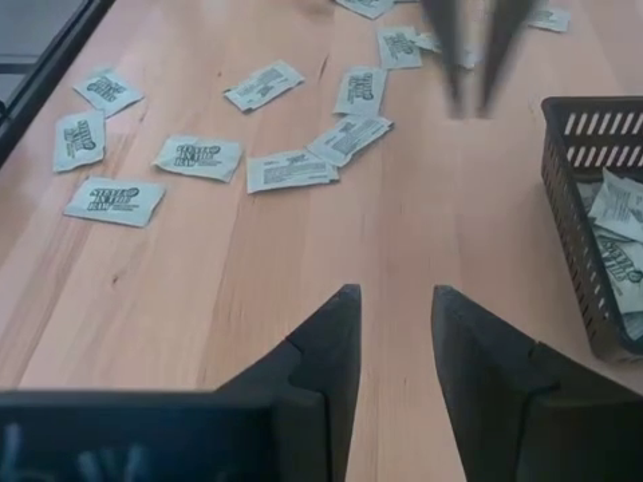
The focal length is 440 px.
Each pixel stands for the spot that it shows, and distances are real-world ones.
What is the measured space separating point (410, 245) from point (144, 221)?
175 mm

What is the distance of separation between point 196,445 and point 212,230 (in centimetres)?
25.7

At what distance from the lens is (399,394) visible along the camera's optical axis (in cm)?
21.4

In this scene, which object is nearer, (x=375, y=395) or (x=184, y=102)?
(x=375, y=395)

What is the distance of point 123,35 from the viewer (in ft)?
1.409

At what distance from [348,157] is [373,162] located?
0.018 metres

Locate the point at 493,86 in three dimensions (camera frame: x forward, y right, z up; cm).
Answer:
(21.4, 8.8, 7.9)

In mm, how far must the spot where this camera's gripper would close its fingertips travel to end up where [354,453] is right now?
124

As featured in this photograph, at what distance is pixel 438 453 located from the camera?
0.198m

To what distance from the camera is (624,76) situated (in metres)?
0.330

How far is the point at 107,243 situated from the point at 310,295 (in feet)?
0.454

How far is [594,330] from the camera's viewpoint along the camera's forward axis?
20.4cm

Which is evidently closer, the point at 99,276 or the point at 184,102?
the point at 99,276

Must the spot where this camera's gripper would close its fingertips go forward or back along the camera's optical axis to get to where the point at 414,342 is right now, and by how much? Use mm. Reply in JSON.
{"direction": "forward", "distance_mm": 120}

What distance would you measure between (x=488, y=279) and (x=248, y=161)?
0.183 metres

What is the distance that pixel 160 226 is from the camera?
0.290 m

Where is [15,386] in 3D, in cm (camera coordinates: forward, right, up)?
(23.9, -16.1, -7.7)

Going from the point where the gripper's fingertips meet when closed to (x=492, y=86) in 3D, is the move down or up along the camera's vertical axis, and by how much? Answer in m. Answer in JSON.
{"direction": "up", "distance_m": 0.098}

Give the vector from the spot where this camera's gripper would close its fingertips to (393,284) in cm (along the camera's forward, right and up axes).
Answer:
(14.1, 2.3, -0.6)

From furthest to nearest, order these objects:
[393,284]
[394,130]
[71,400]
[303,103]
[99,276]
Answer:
[303,103], [394,130], [99,276], [393,284], [71,400]

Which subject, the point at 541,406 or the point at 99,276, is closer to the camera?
the point at 541,406

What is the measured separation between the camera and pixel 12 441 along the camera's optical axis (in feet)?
0.119

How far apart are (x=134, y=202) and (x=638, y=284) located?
30.5 centimetres

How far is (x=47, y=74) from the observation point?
39.6 cm

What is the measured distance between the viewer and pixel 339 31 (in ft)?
1.319

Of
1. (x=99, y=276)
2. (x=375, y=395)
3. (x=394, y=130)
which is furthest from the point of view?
(x=394, y=130)

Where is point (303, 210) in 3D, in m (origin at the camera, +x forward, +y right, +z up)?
(0.286, -0.011, 0.020)
